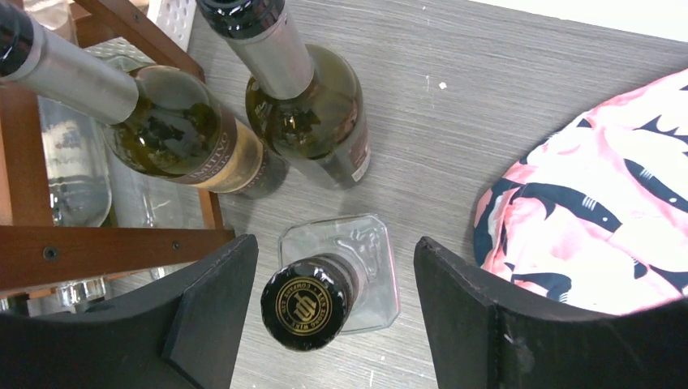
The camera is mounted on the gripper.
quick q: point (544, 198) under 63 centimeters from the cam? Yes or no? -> yes
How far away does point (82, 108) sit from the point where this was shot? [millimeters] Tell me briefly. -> From the viewpoint of this photo, point (82, 108) is 166 millimeters away.
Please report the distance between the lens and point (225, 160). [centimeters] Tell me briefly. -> In this image, the depth of point (225, 160) is roughly 25.7 centimeters.
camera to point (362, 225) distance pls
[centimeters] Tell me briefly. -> Point (362, 225) is at a depth of 19.8 centimeters.
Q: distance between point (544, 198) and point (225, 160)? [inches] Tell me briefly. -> The distance separating point (544, 198) and point (225, 160) is roughly 11.4 inches.
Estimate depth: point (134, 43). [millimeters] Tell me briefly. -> Point (134, 43) lies at roughly 311 millimeters from the camera.
